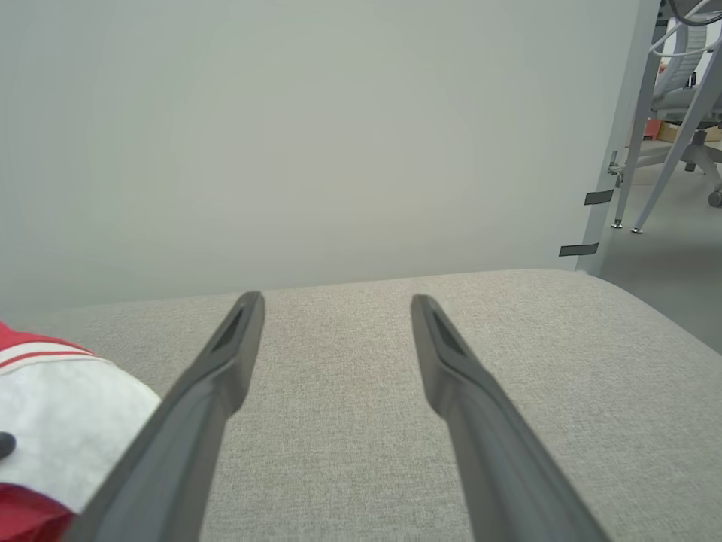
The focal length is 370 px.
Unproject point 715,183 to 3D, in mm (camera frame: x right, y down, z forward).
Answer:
(1663, -412, 1823)

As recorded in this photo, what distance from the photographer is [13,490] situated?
0.468 feet

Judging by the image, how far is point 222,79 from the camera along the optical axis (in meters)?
0.51

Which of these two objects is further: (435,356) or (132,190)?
(132,190)

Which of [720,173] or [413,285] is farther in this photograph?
[720,173]

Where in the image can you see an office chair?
[708,105]

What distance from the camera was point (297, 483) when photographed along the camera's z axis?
0.699 feet

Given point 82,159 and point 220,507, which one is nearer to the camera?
point 220,507

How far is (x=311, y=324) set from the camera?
14.19 inches

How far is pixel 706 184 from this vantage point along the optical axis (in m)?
1.96

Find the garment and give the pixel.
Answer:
(32, 406)

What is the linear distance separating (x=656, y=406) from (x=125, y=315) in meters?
0.48

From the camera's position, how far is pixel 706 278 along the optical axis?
47.17 inches

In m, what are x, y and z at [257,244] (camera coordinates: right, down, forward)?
(-0.179, -0.046, 0.629)

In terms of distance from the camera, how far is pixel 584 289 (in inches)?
16.77

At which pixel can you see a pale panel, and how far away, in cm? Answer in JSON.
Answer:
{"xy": [256, 135], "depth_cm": 54.7}

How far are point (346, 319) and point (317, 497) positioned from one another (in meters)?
0.18

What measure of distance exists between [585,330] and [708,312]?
1.01 metres

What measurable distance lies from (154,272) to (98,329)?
30.3 centimetres

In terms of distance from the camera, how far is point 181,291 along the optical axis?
2.174ft
